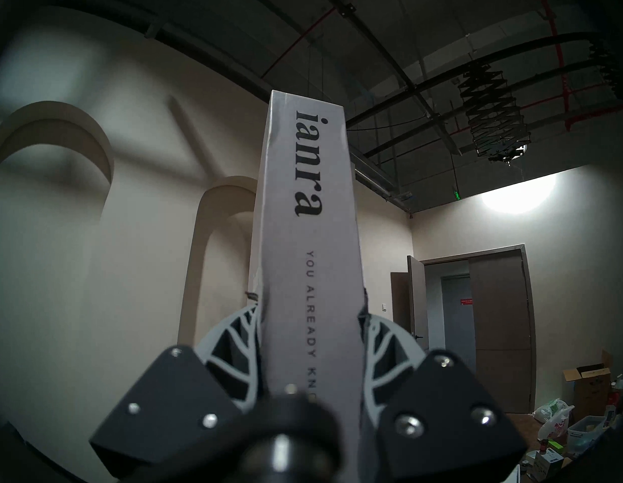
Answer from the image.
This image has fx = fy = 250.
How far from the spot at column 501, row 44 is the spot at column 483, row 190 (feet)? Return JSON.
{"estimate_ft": 9.5}
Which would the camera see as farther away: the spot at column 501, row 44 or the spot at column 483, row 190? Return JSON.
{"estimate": "spot at column 483, row 190"}
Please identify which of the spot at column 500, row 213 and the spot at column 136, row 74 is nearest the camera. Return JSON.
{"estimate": "spot at column 136, row 74"}
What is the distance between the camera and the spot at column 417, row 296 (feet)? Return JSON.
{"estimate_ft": 10.7}
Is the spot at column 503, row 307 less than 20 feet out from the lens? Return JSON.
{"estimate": true}
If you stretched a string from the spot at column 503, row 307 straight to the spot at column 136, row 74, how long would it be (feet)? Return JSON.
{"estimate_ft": 14.5}
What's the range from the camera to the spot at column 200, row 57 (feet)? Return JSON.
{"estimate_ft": 5.5}
